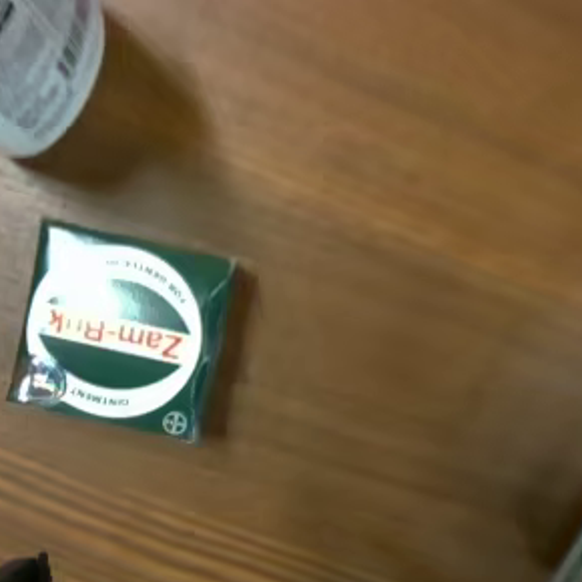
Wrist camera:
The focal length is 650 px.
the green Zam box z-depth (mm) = 208
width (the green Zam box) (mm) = 61
